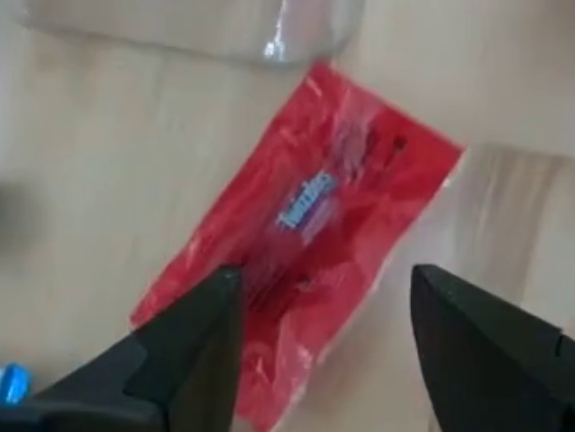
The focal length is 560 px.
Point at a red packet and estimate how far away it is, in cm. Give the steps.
Position in the image: (300, 240)
Endpoints: (220, 194), (366, 294)
Size in pixels = √((366 - 220)² + (294 - 194)²) = 177 px
Physical size ≈ 6.0 cm
Depth = focal length · physical size / size in pixels = 560 · 6.0 / 177 = 19.0 cm
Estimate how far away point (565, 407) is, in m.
0.058
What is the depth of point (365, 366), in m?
0.183
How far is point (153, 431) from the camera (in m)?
0.054
